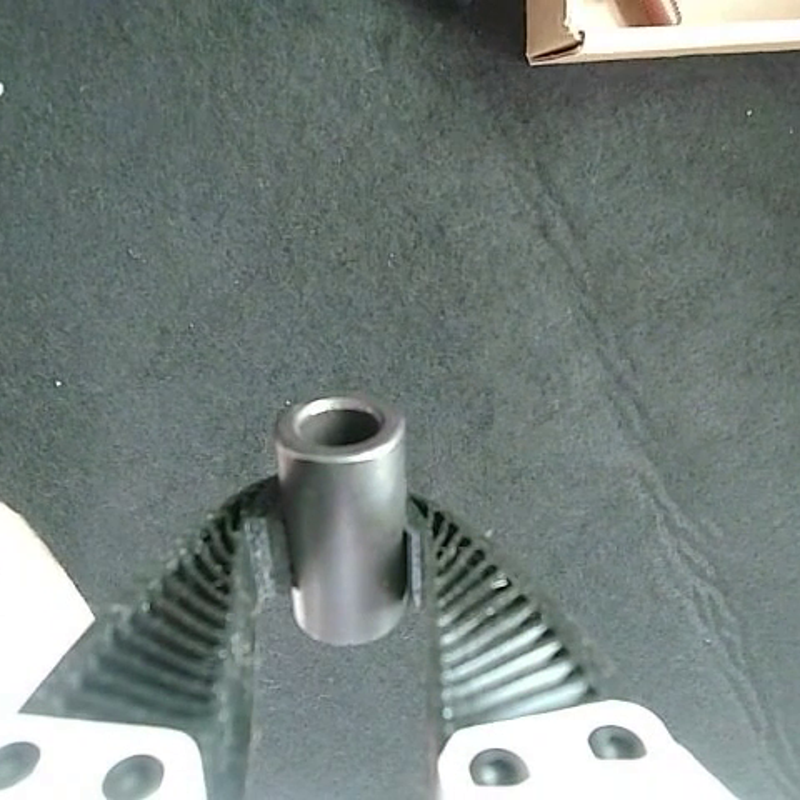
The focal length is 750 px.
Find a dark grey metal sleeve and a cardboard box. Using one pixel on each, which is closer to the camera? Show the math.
Dark grey metal sleeve: at (342, 457), depth: about 11.1 cm
Cardboard box: at (567, 32), depth: about 24.9 cm
Comparison: 11.1 < 24.9
Closer to the camera: dark grey metal sleeve
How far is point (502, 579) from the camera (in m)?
0.11
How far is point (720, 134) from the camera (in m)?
0.30
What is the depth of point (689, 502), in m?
0.34
